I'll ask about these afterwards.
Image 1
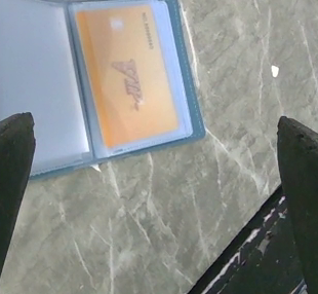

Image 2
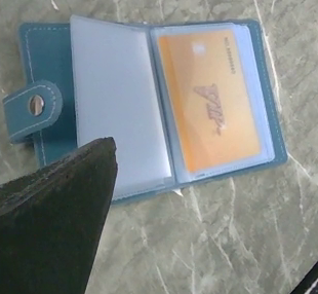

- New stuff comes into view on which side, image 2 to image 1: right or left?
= right
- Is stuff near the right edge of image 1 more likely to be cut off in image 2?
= yes
